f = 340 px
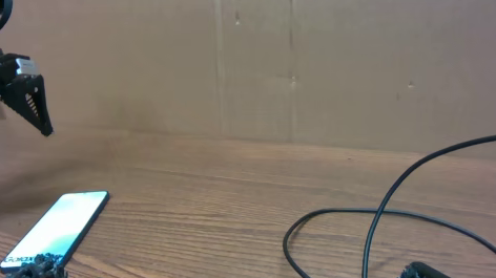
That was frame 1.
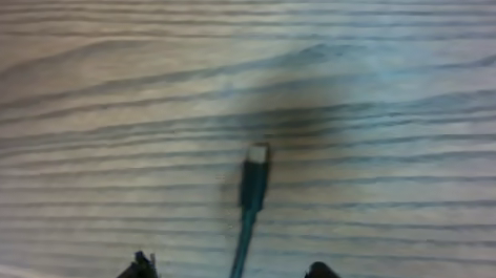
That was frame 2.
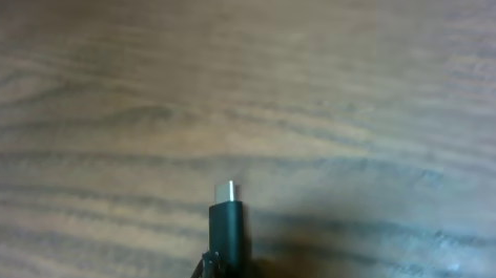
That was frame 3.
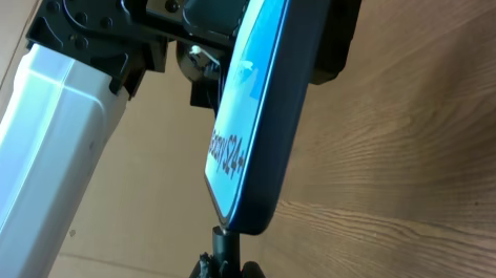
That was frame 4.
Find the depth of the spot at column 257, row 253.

About 83.4 cm.

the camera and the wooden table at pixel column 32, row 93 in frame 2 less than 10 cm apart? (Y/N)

N.

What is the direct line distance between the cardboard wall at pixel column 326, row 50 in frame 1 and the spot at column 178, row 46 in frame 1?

It comes to 28.2 cm.

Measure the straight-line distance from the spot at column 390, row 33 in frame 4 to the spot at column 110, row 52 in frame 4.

Estimated: 43.0 cm.

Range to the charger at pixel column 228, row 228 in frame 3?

That's 10.1 cm.

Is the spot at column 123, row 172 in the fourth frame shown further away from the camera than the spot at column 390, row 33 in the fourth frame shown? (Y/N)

Y.

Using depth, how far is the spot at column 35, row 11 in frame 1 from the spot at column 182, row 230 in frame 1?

~66.9 cm

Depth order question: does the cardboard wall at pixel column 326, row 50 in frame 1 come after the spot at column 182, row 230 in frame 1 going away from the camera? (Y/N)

Y.

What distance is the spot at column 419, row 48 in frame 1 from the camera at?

Approximately 52.9 cm.

